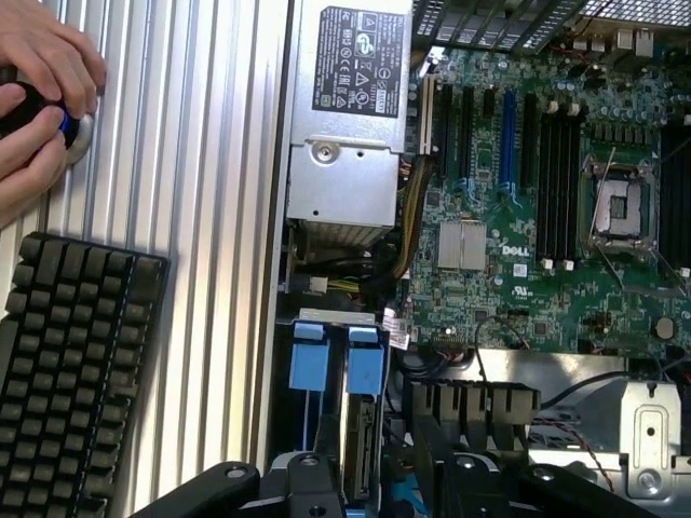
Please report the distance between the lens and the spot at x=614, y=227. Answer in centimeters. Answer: 40.0 centimeters
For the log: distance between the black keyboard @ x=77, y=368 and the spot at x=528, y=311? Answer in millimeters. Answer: 396 millimeters
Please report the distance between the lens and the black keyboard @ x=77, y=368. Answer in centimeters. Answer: 35.3 centimeters
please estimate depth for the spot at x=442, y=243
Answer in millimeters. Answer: 384 millimeters
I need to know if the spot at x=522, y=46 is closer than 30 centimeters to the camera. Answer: No
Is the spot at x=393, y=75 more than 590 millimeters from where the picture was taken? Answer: No
